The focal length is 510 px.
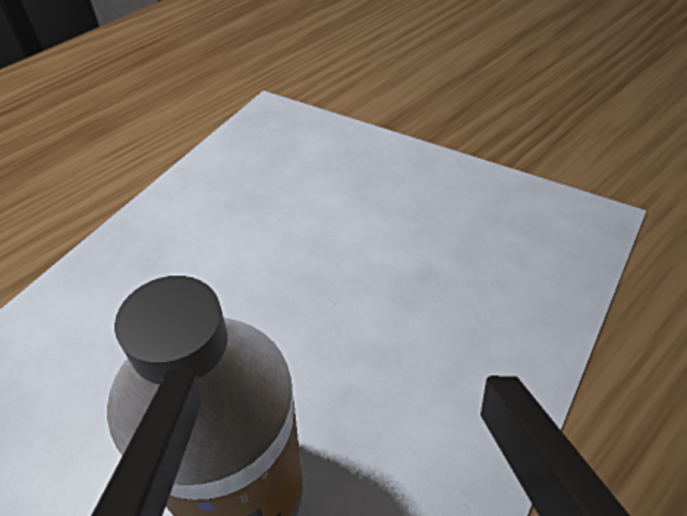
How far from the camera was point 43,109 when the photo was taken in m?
0.481

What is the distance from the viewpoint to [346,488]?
0.249 metres

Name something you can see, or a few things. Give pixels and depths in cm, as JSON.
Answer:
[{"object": "bottle", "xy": [233, 421], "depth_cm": 14.9}]

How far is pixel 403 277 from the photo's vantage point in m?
0.344

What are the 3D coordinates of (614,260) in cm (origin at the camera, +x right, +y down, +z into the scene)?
(17.4, 0.4, 35.9)

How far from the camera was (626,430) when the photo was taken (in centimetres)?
28.0

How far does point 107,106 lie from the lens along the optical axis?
48.4cm

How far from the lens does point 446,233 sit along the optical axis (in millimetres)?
372

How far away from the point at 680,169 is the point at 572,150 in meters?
0.075

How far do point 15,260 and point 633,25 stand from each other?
0.622 metres

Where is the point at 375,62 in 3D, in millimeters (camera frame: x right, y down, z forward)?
(28, -192, 536)

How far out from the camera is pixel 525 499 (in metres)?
0.250

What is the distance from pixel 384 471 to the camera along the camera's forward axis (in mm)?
256
